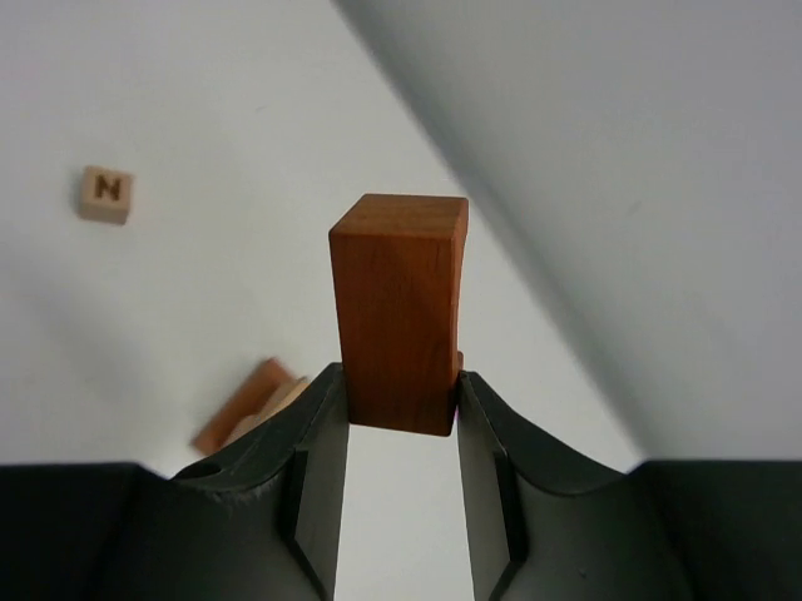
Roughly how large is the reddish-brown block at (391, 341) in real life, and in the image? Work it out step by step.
Physical size ≈ 6.3 cm
Opposite edges: (387, 427), (400, 195)
Size in pixels = √((400 - 387)² + (427 - 195)²) = 232 px
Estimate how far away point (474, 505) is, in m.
0.11
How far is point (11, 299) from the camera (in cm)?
32.1
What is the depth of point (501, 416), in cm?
10.0
